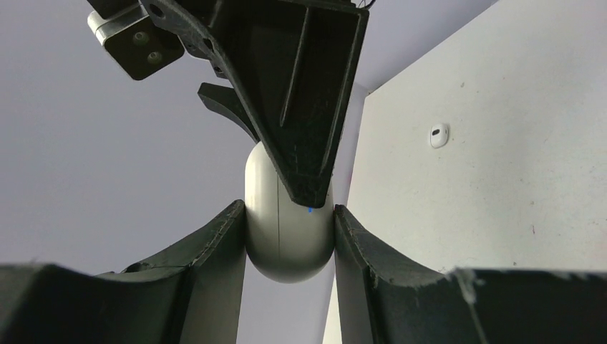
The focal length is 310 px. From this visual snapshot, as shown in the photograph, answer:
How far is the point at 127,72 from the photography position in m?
0.193

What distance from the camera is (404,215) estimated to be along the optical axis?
2.276 feet

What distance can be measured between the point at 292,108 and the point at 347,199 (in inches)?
32.73

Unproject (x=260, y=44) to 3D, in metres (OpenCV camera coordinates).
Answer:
(-0.018, -0.057, 0.133)

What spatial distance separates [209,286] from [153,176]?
0.696m

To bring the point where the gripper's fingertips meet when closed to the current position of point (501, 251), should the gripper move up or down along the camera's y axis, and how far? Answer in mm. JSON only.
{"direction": "down", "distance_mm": 100}

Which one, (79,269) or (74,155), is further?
(74,155)

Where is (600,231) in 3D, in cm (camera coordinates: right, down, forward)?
(36.8, 6.8, 37.8)

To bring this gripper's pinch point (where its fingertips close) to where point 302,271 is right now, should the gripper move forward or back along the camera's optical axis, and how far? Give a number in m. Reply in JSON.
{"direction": "back", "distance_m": 0.025}

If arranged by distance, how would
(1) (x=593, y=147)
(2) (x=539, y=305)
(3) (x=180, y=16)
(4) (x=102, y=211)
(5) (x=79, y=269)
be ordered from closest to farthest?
(2) (x=539, y=305) < (3) (x=180, y=16) < (1) (x=593, y=147) < (5) (x=79, y=269) < (4) (x=102, y=211)

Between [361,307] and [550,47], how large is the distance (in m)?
0.655

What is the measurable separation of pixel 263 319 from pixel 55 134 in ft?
2.010

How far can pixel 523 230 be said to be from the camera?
1.496ft

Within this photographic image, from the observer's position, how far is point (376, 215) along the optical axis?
781 millimetres

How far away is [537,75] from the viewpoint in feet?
1.718

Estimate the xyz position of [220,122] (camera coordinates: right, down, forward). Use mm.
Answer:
(-213, -139, 813)

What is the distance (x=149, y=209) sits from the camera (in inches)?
26.98

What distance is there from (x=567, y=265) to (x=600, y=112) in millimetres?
217

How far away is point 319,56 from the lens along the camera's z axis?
0.426 ft

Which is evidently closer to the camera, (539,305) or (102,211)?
(539,305)

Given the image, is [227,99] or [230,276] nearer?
[230,276]

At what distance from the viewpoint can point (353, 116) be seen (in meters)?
1.040

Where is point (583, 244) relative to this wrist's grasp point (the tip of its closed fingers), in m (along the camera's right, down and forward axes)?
(0.361, 0.070, 0.237)

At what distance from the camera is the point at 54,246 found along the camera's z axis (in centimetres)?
59.3

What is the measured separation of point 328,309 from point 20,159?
76.4 cm

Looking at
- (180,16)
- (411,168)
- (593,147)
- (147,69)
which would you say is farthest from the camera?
(411,168)

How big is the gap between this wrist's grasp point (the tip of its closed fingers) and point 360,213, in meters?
0.719
